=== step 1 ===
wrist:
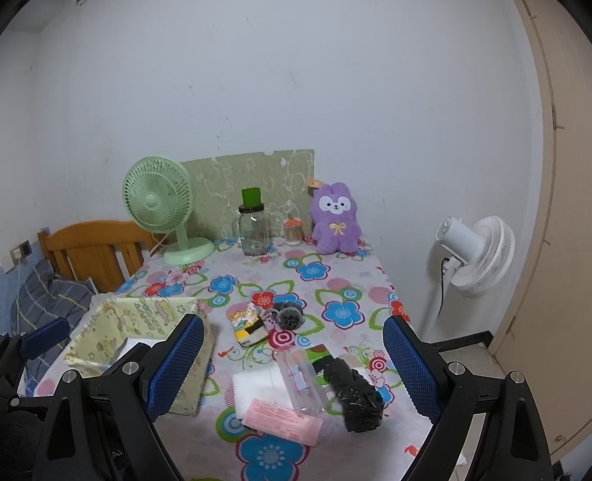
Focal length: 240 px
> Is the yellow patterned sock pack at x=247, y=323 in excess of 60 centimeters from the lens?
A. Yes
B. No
B
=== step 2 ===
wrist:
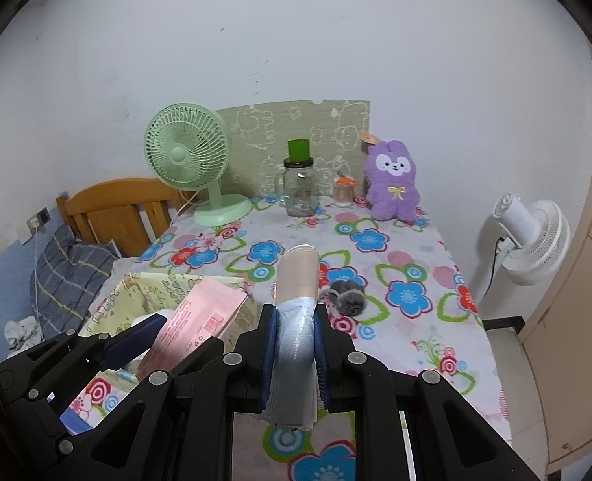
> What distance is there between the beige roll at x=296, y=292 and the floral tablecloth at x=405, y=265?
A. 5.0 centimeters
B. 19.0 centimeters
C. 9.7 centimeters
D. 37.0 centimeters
D
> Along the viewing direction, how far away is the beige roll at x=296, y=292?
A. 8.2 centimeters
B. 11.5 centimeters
B
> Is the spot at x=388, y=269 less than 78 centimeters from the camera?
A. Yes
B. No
A
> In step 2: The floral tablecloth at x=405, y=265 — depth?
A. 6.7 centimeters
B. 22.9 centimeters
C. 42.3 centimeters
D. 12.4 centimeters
C
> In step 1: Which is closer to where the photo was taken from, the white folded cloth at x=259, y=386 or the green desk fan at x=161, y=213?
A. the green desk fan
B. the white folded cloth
B
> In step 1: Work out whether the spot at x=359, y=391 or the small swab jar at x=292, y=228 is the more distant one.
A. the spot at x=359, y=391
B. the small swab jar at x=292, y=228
B
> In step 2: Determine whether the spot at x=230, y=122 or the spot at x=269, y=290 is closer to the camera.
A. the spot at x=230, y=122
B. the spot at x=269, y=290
B
